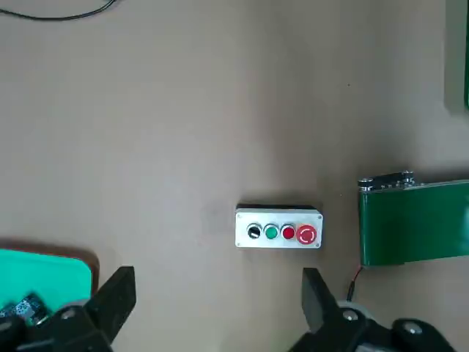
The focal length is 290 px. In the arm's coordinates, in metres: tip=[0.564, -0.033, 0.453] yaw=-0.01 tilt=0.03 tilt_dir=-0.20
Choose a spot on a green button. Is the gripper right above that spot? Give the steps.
Green button: at (271, 232)
Where the gripper would land: (229, 175)
Gap right in the image ≈ 0.082 m
Gap up in the image ≈ -0.101 m
Image right, in the arm's axes = (cos(yaw), sin(yaw)) = (cos(-0.01), sin(-0.01)) = (1.000, -0.010)
Image up, in the arm's axes = (-sin(yaw), cos(yaw)) = (0.010, 1.000)
Move = gap right × image right + gap up × image up = 0.082 × (1.000, -0.010) + (-0.101) × (0.010, 1.000) = (0.081, -0.102) m
Goal = tip + move = (0.564, -0.033) + (0.081, -0.102) = (0.645, -0.135) m
Length of the move = √(0.081² + (-0.102)²) = 0.130 m
Lined up (within 0.02 m)? 0.130 ≥ 0.02, so no
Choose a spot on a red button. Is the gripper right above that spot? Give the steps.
Red button: at (306, 232)
Where the gripper would land: (229, 175)
Gap right in the image ≈ 0.147 m
Gap up in the image ≈ -0.100 m
Image right, in the arm's axes = (cos(yaw), sin(yaw)) = (cos(-0.01), sin(-0.01)) = (1.000, -0.010)
Image up, in the arm's axes = (-sin(yaw), cos(yaw)) = (0.010, 1.000)
Move = gap right × image right + gap up × image up = 0.147 × (1.000, -0.010) + (-0.100) × (0.010, 1.000) = (0.146, -0.101) m
Goal = tip + move = (0.564, -0.033) + (0.146, -0.101) = (0.710, -0.134) m
Length of the move = √(0.146² + (-0.101)²) = 0.178 m
Lined up (within 0.02 m)? 0.178 ≥ 0.02, so no
